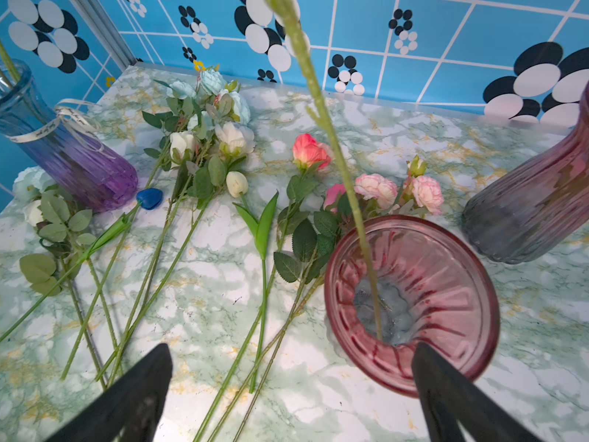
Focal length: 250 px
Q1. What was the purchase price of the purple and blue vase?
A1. The photo cannot show its price.

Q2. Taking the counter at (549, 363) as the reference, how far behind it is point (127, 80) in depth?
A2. 31.2 cm

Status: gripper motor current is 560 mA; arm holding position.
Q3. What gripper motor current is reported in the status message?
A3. The reported gripper motor current is 560 mA.

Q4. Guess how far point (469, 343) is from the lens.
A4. 14.4 cm

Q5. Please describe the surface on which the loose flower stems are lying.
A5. The stems are lying on a marble-patterned surface in white and green with yellowish patches.

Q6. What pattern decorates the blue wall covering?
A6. It has a grid of pale lines with black and white flower-like motifs.

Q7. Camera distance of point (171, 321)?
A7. 36.2 cm

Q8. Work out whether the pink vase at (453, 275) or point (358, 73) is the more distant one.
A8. Point (358, 73)

